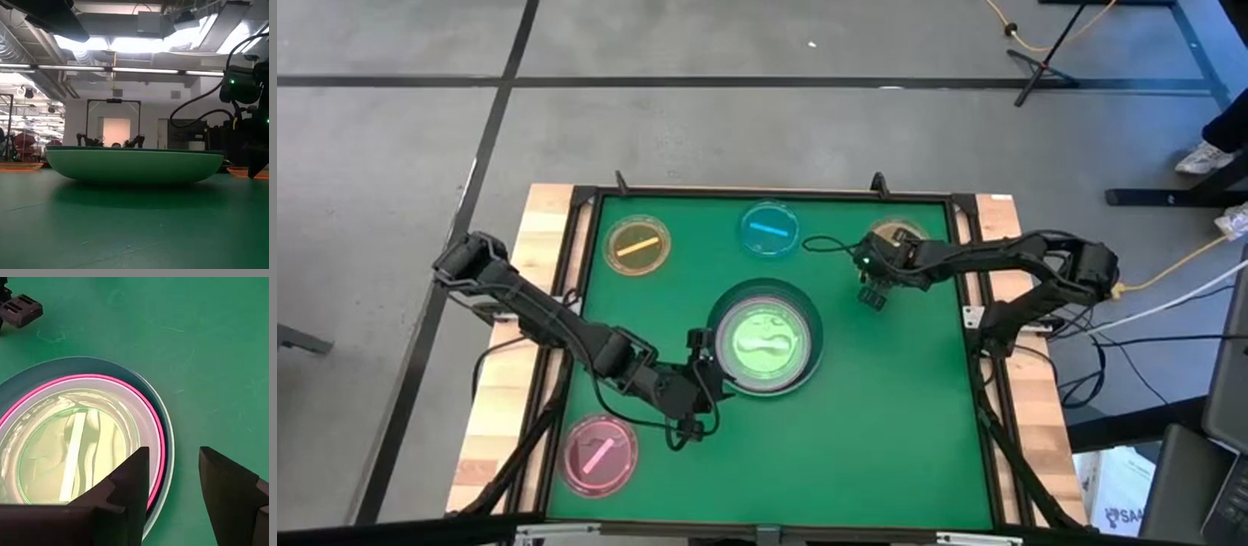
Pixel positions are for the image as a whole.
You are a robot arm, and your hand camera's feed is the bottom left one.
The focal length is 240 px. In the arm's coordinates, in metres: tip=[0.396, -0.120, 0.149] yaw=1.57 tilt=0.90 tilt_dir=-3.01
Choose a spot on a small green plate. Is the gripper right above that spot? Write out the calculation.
Small green plate: at (70, 452)
Where the gripper would land: (186, 510)
Offset right in the image ≈ -0.122 m
Offset up in the image ≈ 0.060 m
Image right, in the arm's axes = (cos(yaw), sin(yaw)) = (cos(1.57), sin(1.57)) = (0.001, 1.000)
Image up, in the arm's axes = (-sin(yaw), cos(yaw)) = (-1.000, 0.001)
Move = offset right × image right + offset up × image up = -0.122 × (0.001, 1.000) + 0.060 × (-1.000, 0.001) = (-0.060, -0.122) m
Target = tip + move = (0.396, -0.120) + (-0.060, -0.122) = (0.336, -0.242) m
Length of the move = √((-0.060)² + (-0.122)²) = 0.136 m
Lined up (within 0.02 m)? 0.136 ≥ 0.02, so no
